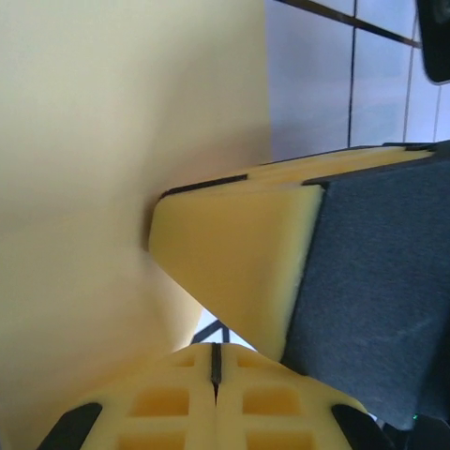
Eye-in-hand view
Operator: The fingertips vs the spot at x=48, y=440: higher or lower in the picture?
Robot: higher
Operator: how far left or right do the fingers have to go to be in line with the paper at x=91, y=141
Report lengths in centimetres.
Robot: 2.6 cm to the left
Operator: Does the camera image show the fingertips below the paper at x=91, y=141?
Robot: yes
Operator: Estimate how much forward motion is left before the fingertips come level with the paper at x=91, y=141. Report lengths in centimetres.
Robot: ~0.7 cm
